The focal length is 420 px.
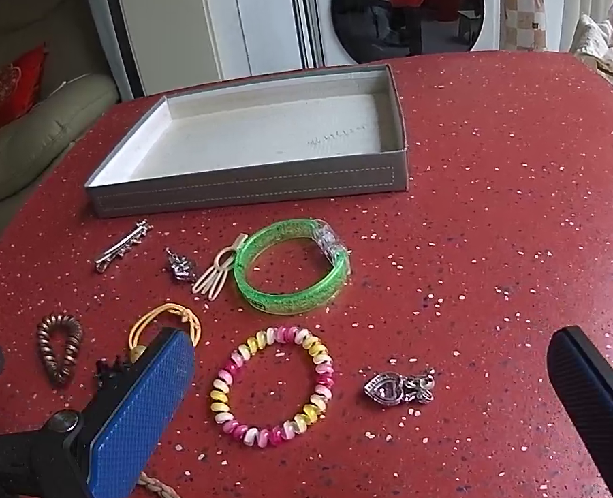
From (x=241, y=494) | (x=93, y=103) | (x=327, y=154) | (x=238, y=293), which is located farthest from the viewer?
(x=93, y=103)

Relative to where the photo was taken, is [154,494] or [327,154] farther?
[327,154]

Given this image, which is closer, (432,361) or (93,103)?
(432,361)

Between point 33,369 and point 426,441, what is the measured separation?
0.263m

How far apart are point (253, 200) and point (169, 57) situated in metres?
0.948

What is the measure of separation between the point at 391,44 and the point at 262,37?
1.444 ft

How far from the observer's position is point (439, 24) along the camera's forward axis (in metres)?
1.163

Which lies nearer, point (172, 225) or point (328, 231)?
point (328, 231)

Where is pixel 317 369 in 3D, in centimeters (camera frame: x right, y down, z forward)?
(0.4, 6.3, 21.3)

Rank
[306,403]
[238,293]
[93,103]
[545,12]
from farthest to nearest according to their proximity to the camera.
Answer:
1. [545,12]
2. [93,103]
3. [238,293]
4. [306,403]

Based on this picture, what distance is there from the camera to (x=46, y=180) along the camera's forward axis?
478 mm

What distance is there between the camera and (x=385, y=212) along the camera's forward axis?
0.305 m

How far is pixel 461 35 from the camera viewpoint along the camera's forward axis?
117.4 centimetres

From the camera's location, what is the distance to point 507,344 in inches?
8.02

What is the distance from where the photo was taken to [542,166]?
312 millimetres

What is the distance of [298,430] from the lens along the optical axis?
0.189 m

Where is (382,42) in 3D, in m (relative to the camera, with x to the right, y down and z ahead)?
(0.234, -0.671, 1.232)

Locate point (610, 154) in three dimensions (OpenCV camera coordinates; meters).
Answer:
(0.277, -0.083, 0.304)

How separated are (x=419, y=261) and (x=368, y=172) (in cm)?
8.5

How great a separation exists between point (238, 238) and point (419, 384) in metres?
0.164

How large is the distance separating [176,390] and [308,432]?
10.7 cm

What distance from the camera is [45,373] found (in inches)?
9.59

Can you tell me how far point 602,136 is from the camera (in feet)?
1.077
